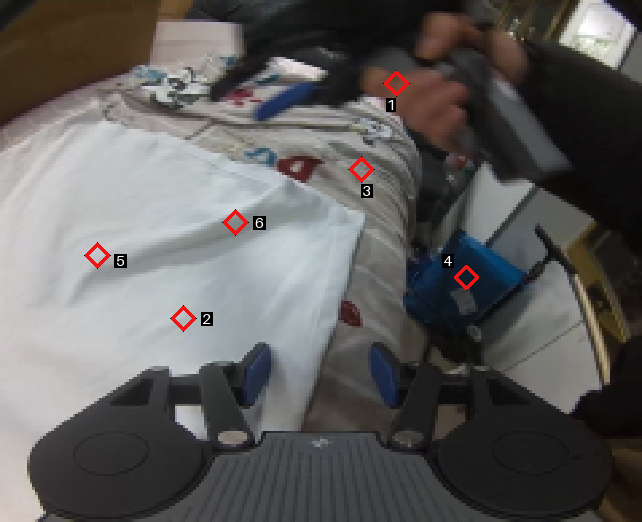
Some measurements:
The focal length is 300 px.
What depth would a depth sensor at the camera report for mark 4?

~1.020 m.

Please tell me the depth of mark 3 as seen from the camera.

~0.322 m.

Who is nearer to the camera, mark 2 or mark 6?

Mark 2.

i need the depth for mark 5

~0.154 m.

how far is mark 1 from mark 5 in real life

~0.212 m.

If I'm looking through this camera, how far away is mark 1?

~0.144 m.

